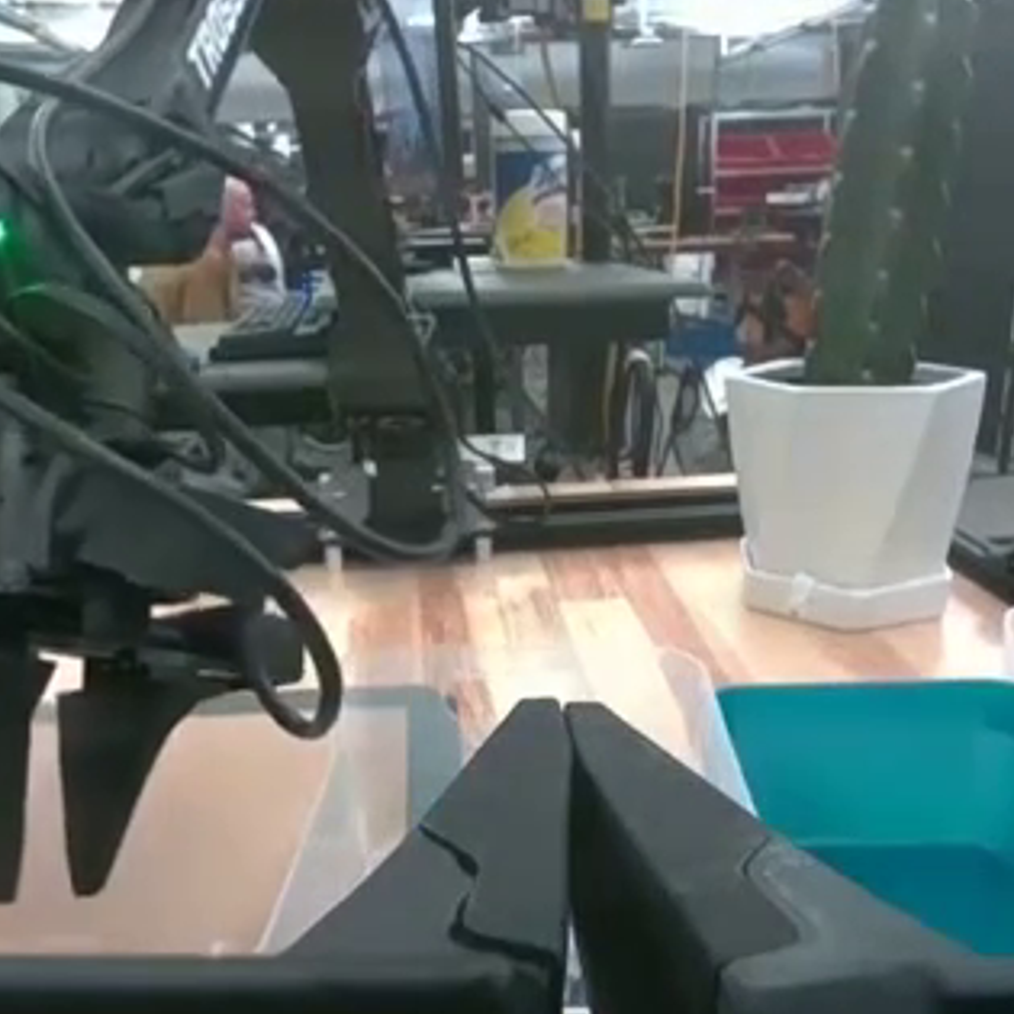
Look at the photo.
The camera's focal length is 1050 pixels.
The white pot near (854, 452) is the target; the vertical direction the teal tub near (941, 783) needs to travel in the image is up.
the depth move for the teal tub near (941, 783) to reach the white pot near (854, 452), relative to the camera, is farther
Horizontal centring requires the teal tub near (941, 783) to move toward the left.
